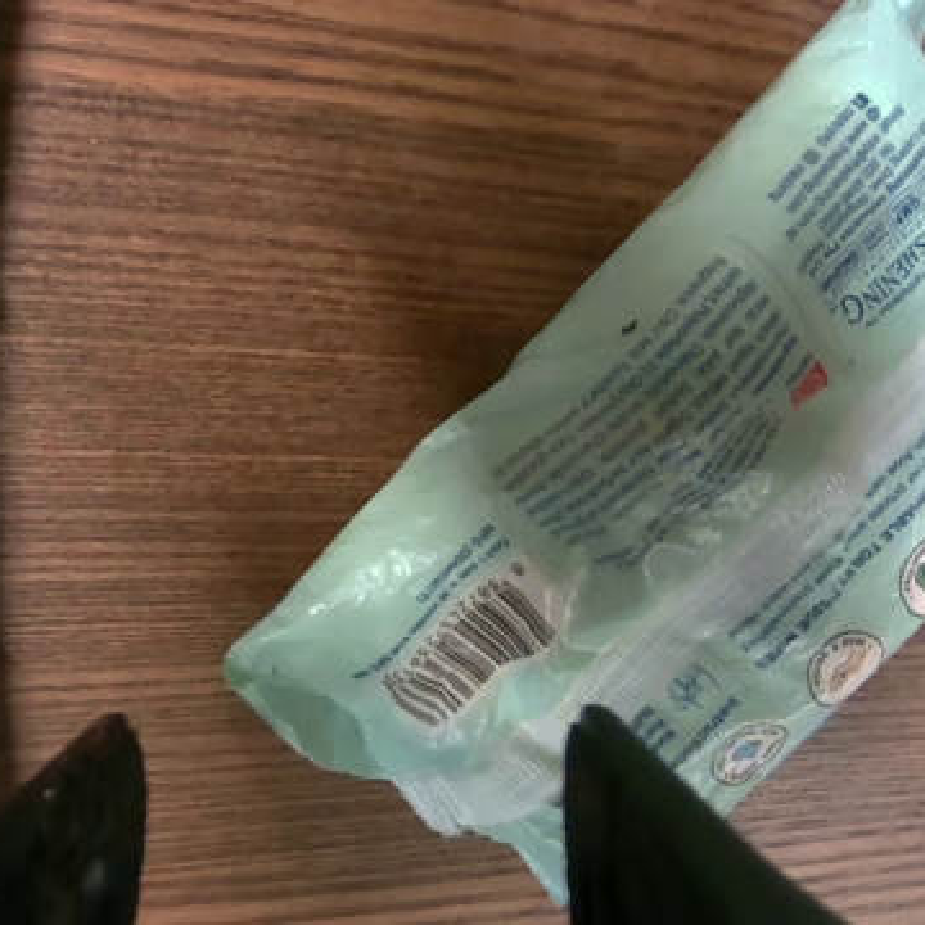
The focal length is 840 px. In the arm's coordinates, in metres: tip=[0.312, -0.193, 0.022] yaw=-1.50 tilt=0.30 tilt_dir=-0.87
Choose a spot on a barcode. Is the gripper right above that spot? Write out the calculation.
Barcode: pixel (494, 633)
Spot straight below the gripper: (319, 686)
Offset right in the image ≈ 0.024 m
Offset up in the image ≈ 0.006 m
Image right, in the arm's axes = (cos(yaw), sin(yaw)) = (cos(-1.50), sin(-1.50)) = (0.071, -0.997)
Image up, in the arm's axes = (-sin(yaw), cos(yaw)) = (0.997, 0.071)
Move = offset right × image right + offset up × image up = 0.024 × (0.071, -0.997) + 0.006 × (0.997, 0.071) = (0.008, -0.024) m
Target = tip + move = (0.312, -0.193) + (0.008, -0.024) = (0.320, -0.217) m
Length of the move = √(0.008² + (-0.024)²) = 0.025 m
Lined up (within 0.02 m)? 0.025 ≥ 0.02, so no
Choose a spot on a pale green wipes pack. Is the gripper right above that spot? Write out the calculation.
Pale green wipes pack: pixel (677, 530)
Spot straight below the gripper: (319, 686)
Offset right in the image ≈ 0.048 m
Offset up in the image ≈ 0.021 m
Image right, in the arm's axes = (cos(yaw), sin(yaw)) = (cos(-1.50), sin(-1.50)) = (0.071, -0.997)
Image up, in the arm's axes = (-sin(yaw), cos(yaw)) = (0.997, 0.071)
Move = offset right × image right + offset up × image up = 0.048 × (0.071, -0.997) + 0.021 × (0.997, 0.071) = (0.024, -0.046) m
Target = tip + move = (0.312, -0.193) + (0.024, -0.046) = (0.336, -0.239) m
Length of the move = √(0.024² + (-0.046)²) = 0.052 m
Lined up (within 0.02 m)? 0.052 ≥ 0.02, so no
